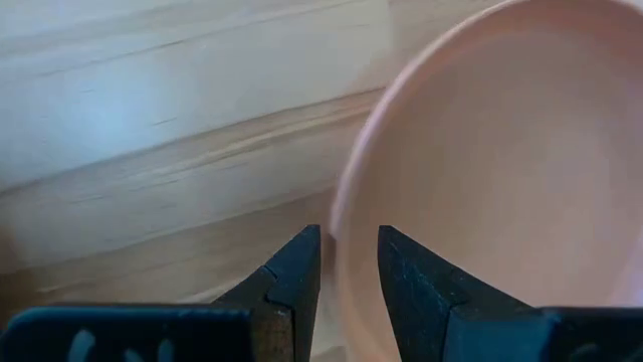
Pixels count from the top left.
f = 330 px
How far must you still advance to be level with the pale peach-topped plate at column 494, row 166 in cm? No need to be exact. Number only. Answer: 4
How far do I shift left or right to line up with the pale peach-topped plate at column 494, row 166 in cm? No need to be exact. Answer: right 6
